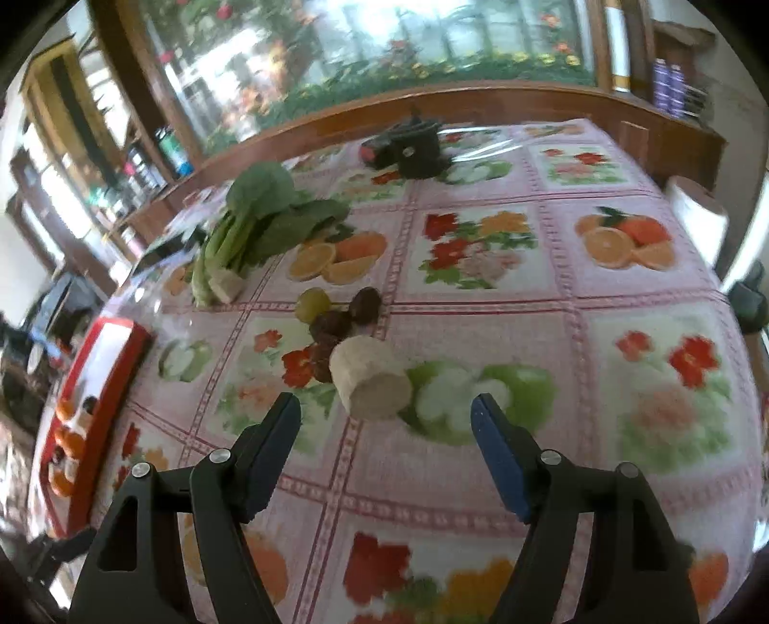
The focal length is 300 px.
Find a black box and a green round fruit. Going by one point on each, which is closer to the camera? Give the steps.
Black box: pixel (418, 149), depth ≈ 27.0 cm
Green round fruit: pixel (313, 303), depth ≈ 19.4 cm
Depths: 19.4 < 27.0
Closer: green round fruit
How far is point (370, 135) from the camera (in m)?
0.955
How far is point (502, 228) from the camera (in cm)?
21.3
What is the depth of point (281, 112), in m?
0.941
